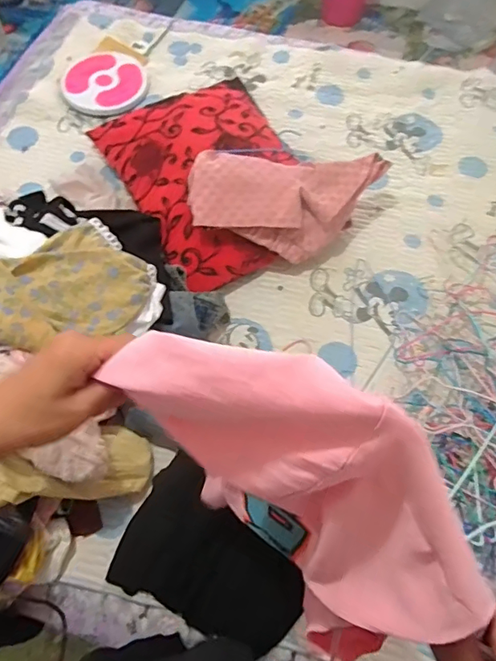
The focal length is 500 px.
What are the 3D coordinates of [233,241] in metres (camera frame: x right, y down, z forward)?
(-0.032, -0.204, 1.131)

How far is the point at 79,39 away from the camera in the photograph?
5.025ft

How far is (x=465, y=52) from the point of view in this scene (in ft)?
7.380

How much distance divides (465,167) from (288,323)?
0.683 meters

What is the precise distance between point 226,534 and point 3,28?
221.4 cm

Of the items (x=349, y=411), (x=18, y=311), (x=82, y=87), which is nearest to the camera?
(x=349, y=411)

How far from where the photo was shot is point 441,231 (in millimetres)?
1283

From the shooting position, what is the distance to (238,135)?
122.3cm

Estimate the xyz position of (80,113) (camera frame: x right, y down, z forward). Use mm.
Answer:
(-480, -623, 1423)

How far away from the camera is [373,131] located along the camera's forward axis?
56.29 inches

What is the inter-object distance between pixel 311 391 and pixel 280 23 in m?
2.495

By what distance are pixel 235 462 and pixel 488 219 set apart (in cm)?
120.3

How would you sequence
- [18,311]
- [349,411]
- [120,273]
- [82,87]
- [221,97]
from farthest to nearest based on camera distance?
[82,87] > [221,97] > [120,273] > [18,311] > [349,411]

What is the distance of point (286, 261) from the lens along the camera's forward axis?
1.195 meters

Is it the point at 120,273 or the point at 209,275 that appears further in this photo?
the point at 209,275

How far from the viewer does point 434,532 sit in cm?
29.9

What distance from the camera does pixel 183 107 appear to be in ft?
4.142

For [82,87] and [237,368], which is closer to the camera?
[237,368]

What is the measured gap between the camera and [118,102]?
1456mm

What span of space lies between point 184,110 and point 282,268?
0.475 meters

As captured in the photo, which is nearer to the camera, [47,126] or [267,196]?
[267,196]

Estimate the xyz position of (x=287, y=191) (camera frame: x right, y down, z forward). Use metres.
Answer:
(0.089, -0.313, 1.115)

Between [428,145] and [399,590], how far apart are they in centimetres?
136.3
